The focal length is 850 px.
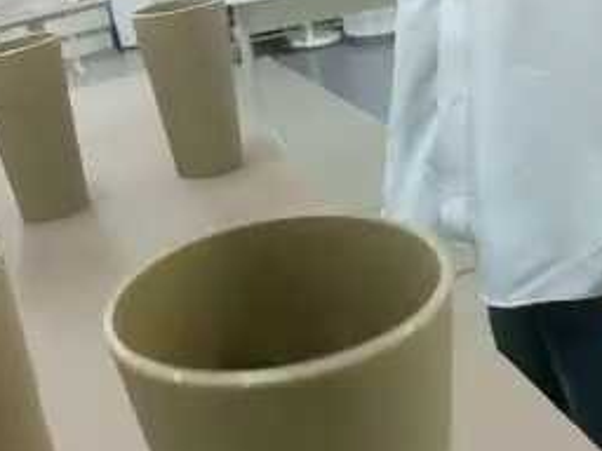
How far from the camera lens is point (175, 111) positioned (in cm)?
75.1

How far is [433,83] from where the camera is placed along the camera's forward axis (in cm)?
75.8

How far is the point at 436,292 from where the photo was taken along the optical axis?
19.6 cm

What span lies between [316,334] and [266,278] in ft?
0.08

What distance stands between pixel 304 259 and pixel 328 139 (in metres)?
3.47

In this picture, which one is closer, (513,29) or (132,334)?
(132,334)

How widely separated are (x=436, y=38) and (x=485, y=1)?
0.336ft

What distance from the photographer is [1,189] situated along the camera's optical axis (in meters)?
0.86

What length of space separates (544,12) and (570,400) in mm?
387

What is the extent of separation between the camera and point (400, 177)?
2.711ft

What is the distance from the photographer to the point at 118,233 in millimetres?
683

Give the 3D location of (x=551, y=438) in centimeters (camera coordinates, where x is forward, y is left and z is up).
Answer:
(37.4, -11.8, -9.9)

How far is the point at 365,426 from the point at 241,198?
543 millimetres

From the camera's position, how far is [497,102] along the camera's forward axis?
0.65 m

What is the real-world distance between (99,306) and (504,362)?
284 mm

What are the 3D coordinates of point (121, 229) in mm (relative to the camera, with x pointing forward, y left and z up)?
(698, 151, -2)

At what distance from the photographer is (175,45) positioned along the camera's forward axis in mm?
716

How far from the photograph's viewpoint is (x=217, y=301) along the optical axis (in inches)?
9.61

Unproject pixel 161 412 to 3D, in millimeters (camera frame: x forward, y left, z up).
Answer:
(184, 32, -42)
